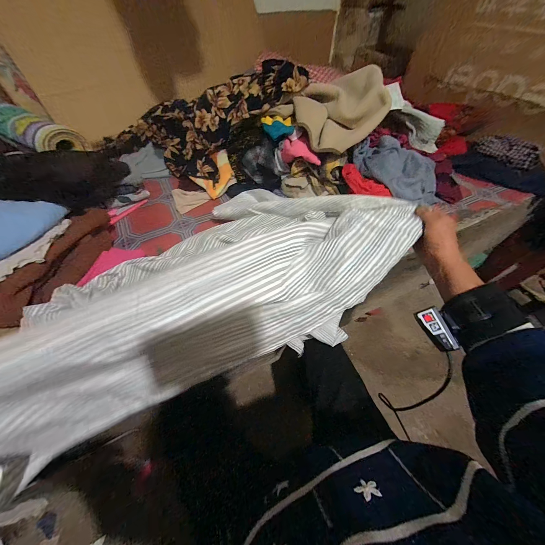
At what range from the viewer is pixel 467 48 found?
3.115 ft

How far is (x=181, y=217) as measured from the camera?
0.739m

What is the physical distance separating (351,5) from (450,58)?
1284 mm

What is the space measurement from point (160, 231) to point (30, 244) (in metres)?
0.289

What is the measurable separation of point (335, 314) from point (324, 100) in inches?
28.66

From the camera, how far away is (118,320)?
0.766ft

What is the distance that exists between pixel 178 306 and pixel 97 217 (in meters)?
0.529

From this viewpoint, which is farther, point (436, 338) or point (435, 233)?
point (435, 233)

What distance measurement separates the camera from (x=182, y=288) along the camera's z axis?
9.94 inches

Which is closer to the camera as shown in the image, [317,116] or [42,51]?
[317,116]

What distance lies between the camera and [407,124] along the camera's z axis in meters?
0.877

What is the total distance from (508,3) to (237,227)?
4.170 ft

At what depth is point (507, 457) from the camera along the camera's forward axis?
0.851ft

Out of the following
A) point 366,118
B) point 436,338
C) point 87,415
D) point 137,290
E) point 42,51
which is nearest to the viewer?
point 137,290

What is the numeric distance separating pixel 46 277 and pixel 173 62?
1417 mm

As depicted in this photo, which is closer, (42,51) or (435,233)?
(435,233)

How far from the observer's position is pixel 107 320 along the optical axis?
0.233m

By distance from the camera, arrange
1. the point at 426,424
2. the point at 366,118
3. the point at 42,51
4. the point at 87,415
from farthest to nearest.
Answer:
the point at 42,51 > the point at 426,424 > the point at 366,118 > the point at 87,415

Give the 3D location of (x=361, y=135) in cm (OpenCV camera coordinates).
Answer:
(27.5, -42.1, 70.4)

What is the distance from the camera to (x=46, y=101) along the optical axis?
1.028 m

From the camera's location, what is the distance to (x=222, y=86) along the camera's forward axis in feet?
2.532

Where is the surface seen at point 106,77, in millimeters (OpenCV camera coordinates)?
(-830, -971, 1143)

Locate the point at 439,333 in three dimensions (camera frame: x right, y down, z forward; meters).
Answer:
(0.261, 0.095, 0.358)
